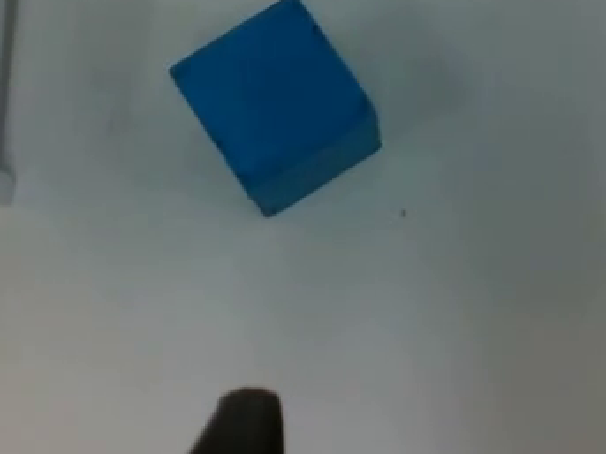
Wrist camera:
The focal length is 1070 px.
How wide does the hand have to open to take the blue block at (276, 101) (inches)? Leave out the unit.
1.9
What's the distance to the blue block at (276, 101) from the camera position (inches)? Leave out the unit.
13.3
